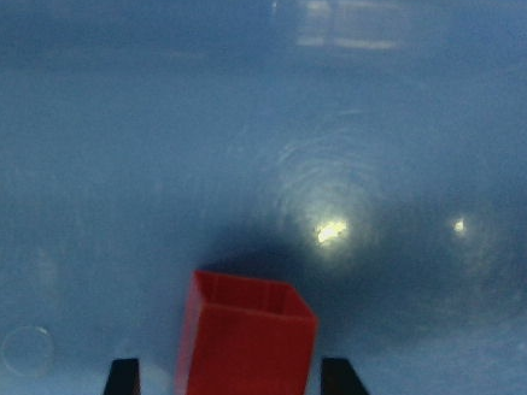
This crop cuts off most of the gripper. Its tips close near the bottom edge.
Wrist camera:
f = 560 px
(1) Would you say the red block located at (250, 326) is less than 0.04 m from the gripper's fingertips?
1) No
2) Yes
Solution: 2
